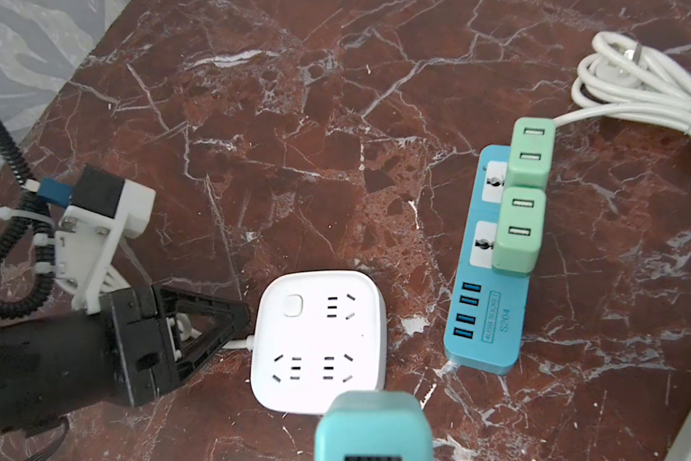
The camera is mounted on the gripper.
A time-of-flight sensor at the camera times light round trips. Which gives the shorter round trip: the teal plug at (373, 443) or the white square power strip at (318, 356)?
=> The teal plug.
Suppose a depth-based mist overlay is applied to the picture. Which of the teal plug or the white square power strip would be hidden more by the mist?
=> The white square power strip.
